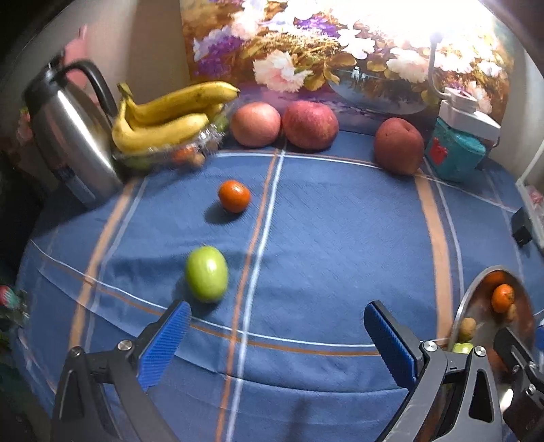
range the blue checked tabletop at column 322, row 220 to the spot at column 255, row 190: 0.086 m
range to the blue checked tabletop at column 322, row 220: 0.218 m
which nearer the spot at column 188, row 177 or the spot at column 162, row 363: The spot at column 162, row 363
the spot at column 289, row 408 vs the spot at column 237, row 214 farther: The spot at column 237, row 214
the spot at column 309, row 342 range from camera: 0.162 m
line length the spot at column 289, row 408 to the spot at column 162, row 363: 0.126 m
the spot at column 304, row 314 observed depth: 0.174 m
